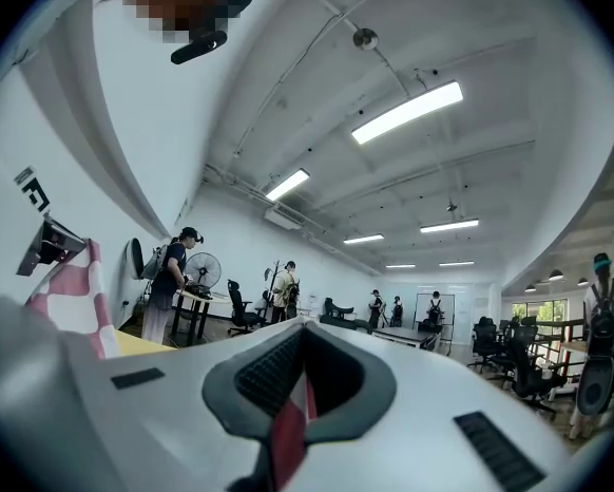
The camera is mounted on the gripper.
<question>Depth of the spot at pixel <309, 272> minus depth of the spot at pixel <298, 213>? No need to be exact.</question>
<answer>Looks like 1.2 m.</answer>
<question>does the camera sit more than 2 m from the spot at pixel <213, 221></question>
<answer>Yes.</answer>
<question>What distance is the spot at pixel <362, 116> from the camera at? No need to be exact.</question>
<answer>The spot at pixel <362, 116> sits about 1.7 m away.</answer>
